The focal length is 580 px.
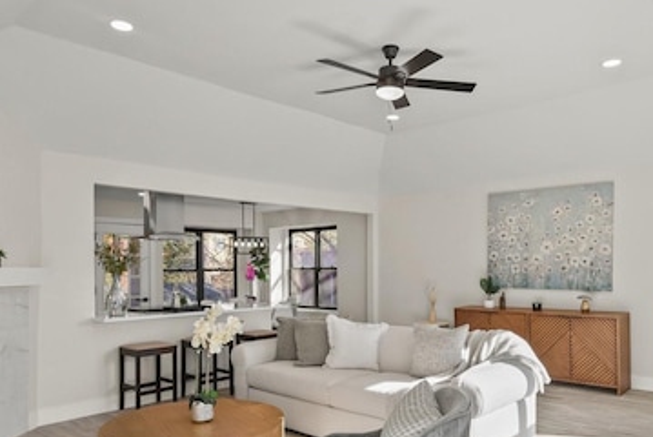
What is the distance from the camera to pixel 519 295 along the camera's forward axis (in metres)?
6.83

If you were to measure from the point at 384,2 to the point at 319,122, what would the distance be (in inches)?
109

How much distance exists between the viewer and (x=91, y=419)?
507cm

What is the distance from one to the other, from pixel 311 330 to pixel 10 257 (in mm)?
2428

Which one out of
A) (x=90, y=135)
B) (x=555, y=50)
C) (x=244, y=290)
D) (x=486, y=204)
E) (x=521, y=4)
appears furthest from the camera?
(x=244, y=290)

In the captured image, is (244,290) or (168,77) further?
(244,290)

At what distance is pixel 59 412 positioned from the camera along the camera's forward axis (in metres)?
5.03

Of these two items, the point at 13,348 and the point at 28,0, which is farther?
the point at 13,348

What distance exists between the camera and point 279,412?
3.81 m

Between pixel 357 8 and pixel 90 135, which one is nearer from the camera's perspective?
pixel 357 8

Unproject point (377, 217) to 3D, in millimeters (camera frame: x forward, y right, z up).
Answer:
(8495, 763, -4)

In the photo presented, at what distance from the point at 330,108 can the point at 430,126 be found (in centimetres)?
137

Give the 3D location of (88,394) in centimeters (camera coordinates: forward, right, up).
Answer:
(528, -213, -159)

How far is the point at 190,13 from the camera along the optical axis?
3.86m

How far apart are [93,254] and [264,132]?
6.63ft

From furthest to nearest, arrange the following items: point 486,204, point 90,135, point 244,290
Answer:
1. point 244,290
2. point 486,204
3. point 90,135

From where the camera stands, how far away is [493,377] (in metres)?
3.60

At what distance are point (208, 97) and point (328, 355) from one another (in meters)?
2.52

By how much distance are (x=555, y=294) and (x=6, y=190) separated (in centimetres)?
553

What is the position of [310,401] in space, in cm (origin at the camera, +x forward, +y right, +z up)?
(437, -12, -140)

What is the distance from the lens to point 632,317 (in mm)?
5903

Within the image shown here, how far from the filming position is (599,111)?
552 centimetres

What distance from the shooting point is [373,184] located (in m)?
8.15
